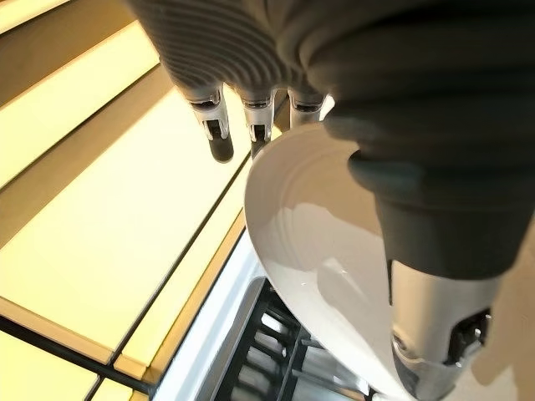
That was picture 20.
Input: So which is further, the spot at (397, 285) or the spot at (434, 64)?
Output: The spot at (397, 285).
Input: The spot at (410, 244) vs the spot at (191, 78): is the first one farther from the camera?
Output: Nope.
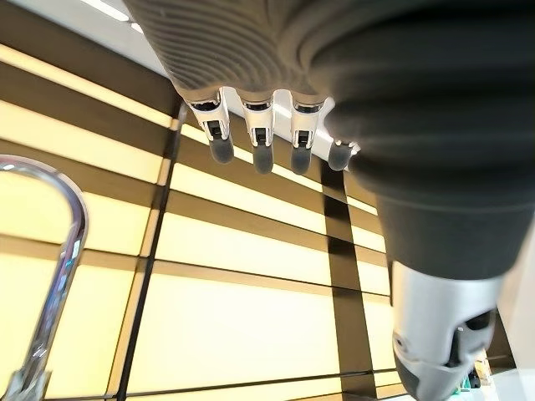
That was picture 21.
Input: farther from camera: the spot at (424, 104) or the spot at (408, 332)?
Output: The spot at (408, 332).
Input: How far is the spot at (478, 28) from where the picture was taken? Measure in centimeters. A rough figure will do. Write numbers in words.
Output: Four centimetres.
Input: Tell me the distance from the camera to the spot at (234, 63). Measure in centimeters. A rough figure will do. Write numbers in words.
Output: Seven centimetres.
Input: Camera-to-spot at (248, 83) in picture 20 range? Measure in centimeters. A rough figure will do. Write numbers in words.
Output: Nine centimetres.
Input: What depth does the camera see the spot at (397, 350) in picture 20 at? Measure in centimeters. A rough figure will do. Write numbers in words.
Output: Nine centimetres.
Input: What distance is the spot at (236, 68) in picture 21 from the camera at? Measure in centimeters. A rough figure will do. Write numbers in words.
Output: Seven centimetres.
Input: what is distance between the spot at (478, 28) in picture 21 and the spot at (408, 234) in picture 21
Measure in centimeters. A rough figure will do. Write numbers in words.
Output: Four centimetres.
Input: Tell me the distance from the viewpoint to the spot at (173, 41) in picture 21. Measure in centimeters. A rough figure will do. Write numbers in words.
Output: Seven centimetres.
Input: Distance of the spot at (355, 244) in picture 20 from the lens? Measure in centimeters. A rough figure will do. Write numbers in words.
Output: Nineteen centimetres.
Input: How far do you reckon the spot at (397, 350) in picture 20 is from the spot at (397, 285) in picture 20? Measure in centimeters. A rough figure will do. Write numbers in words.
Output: Three centimetres.
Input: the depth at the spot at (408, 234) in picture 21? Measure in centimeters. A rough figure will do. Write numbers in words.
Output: Six centimetres.
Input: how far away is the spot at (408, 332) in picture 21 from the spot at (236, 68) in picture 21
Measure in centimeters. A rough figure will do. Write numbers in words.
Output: Nine centimetres.
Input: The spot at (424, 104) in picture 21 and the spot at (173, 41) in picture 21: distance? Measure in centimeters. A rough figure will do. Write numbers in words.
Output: Six centimetres.
